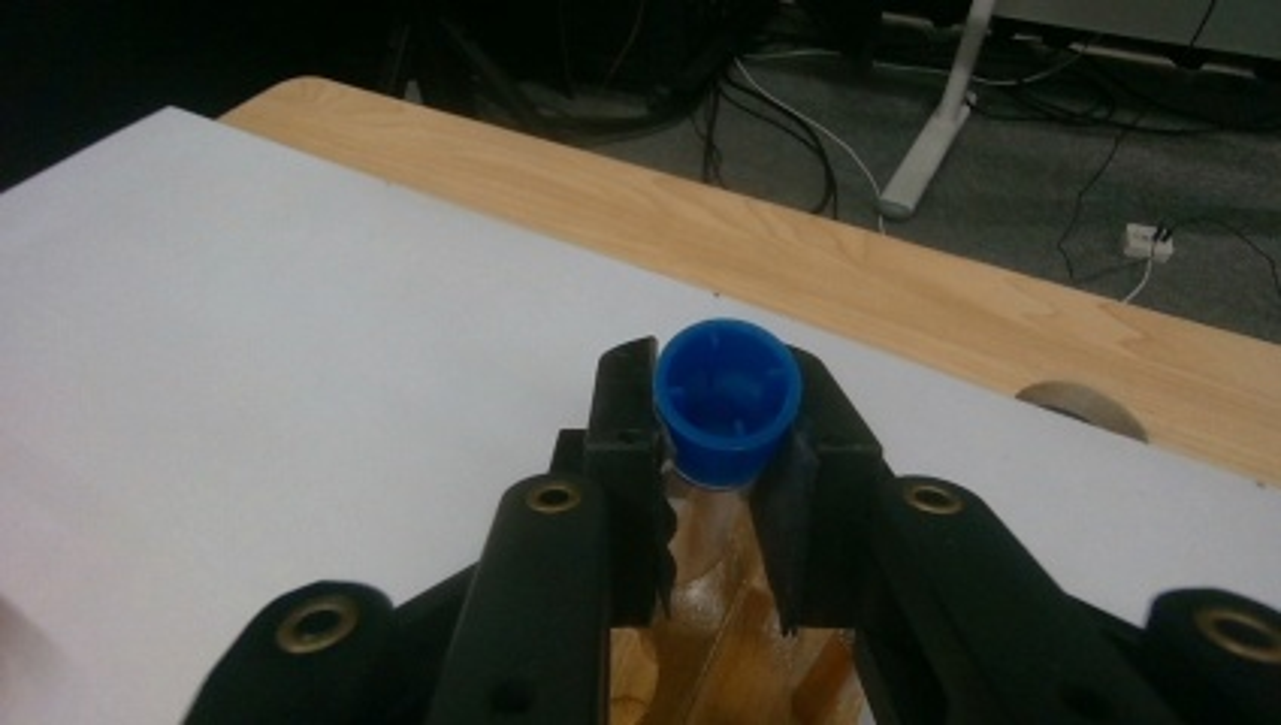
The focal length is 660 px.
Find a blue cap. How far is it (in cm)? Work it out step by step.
Position in the image: (726, 379)
Opposite edges: (728, 321), (728, 487)
Size in pixels = 487 − 321 = 166 px
True size ≈ 2.3 cm
Depth = focal length × true size ÷ size in pixels = 660 × 2.3 ÷ 166 = 9.1 cm
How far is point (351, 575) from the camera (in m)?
0.215
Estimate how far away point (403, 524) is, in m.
0.227
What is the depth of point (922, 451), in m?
0.234
